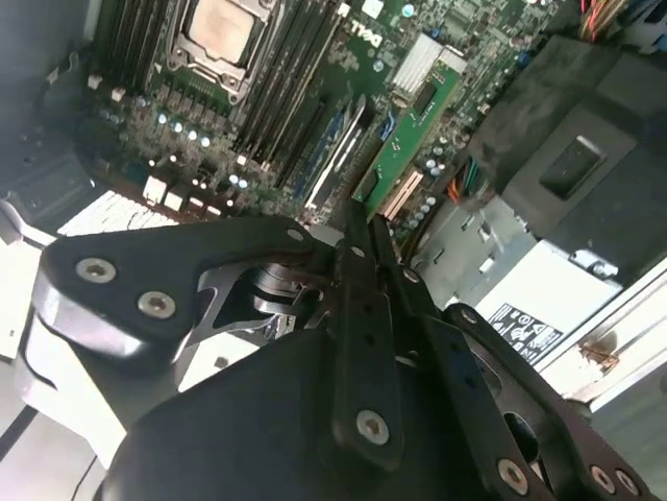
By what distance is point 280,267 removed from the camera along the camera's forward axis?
113 millimetres

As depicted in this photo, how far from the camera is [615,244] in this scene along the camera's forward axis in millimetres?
235

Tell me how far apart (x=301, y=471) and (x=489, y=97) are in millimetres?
344

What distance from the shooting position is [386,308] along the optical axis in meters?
0.099

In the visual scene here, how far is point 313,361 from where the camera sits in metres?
0.082

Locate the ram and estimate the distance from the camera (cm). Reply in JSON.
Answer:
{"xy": [409, 141], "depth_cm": 16.7}

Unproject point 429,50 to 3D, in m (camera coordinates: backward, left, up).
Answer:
(-0.314, -0.075, 0.150)

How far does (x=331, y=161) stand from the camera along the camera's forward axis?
0.302 metres

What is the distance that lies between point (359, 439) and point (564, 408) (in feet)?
0.208

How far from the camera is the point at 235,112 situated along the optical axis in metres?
0.358

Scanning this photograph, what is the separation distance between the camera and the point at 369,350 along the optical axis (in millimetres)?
82

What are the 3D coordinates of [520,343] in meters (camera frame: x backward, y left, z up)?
(-0.281, -0.129, -0.066)

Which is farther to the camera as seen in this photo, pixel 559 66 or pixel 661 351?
pixel 661 351

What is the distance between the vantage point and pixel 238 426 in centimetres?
6.4

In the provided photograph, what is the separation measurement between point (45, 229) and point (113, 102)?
0.136 metres

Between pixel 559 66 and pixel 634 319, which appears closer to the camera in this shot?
pixel 559 66

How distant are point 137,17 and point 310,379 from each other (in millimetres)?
355

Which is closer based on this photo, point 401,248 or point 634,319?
point 401,248
